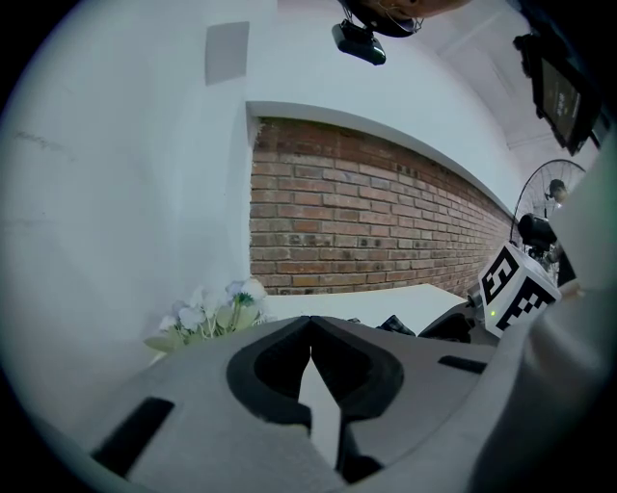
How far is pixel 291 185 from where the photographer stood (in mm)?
575

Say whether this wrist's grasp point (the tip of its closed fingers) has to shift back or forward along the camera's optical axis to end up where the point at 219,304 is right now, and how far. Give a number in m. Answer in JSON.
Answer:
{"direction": "forward", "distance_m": 0.072}

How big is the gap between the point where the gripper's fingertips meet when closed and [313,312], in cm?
25.4

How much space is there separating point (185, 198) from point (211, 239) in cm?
14.1

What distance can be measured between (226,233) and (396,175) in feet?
2.694

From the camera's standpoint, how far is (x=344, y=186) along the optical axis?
0.615 metres

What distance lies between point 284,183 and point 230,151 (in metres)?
0.251

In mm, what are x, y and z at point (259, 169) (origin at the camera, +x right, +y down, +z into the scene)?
(-205, -304, 547)

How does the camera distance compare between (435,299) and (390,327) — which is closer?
(390,327)

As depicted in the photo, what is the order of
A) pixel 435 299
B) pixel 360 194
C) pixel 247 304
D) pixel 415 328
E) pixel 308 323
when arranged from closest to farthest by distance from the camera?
pixel 308 323 < pixel 247 304 < pixel 415 328 < pixel 435 299 < pixel 360 194

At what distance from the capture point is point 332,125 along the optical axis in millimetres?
574

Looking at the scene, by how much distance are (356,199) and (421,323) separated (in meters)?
0.534

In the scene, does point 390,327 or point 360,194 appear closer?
point 390,327

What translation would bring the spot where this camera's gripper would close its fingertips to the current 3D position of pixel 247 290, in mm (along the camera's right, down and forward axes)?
(-106, 21, 103)

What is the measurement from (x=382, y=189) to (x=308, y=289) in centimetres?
59.6

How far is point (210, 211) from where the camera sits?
0.347 meters

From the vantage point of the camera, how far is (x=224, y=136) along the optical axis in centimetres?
32.9

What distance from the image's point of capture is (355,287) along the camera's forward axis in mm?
667

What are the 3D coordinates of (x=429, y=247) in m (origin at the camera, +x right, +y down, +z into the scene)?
(0.734, 0.030, 0.741)

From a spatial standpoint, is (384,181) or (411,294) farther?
(384,181)

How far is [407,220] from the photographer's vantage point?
2.270ft

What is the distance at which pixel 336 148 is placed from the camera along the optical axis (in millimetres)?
592

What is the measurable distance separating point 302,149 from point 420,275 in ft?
3.110

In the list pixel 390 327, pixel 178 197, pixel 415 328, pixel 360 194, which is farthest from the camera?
pixel 360 194

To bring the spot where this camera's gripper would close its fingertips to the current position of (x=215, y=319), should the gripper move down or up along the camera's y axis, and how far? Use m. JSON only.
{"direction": "down", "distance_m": 0.052}

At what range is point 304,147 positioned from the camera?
567 millimetres

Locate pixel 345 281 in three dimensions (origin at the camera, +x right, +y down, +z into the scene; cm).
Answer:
(16.9, 18.1, 65.4)
